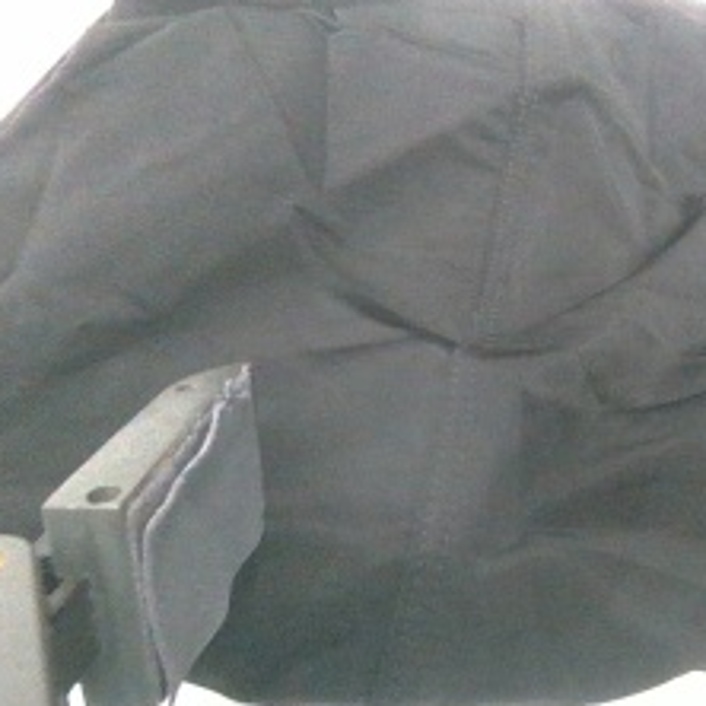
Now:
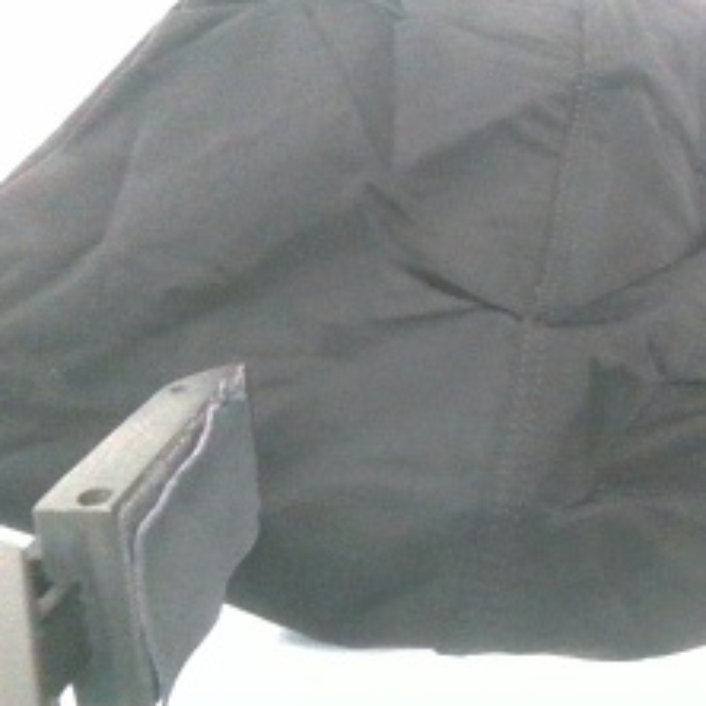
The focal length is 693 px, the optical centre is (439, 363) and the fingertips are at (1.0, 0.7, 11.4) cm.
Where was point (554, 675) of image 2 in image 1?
out of view
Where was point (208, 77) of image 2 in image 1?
[132, 95]
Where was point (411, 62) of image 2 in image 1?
[345, 75]
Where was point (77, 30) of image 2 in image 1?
out of view
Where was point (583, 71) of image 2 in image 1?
[524, 83]
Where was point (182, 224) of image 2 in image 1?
[100, 253]
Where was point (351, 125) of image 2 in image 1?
[280, 143]
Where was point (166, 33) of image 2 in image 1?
[89, 48]
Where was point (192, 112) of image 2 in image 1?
[114, 132]
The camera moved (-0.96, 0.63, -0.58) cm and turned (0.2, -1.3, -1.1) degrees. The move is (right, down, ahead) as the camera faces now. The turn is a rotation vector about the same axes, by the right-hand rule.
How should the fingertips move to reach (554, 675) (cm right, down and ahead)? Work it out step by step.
Same point in image 1: out of view, so can't triangulate
Depth ≈ 12.9 cm
Right of the camera = (x - centre x) · depth / focal length = (554 - 439) · 12.9 / 693 = 2.1 cm
Down from the camera = (y - centre y) · depth / focal length = (675 - 363) · 12.9 / 693 = 5.8 cm
From the fingertips = (right, down, depth) - fingertips = (2.1, 5.8, 12.9) - (1.0, 0.7, 11.4) = (1.1, 5.1, 1.5) cm
Would the fingertips close on that exact spot? no
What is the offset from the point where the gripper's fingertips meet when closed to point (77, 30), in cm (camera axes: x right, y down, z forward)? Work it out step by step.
Same point in image 1: out of view, so can't triangulate
Depth ≈ 17.7 cm
Right of the camera = (x - centre x) · depth / focal length = (77 - 439) · 17.7 / 693 = -9.2 cm
Down from the camera = (y - centre y) · depth / focal length = (30 - 363) · 17.7 / 693 = -8.5 cm
From the fingertips = (right, down, depth) - fingertips = (-9.2, -8.5, 17.7) - (1.0, 0.7, 11.4) = (-10.2, -9.2, 6.3) cm
Would the fingertips close on that exact spot? no
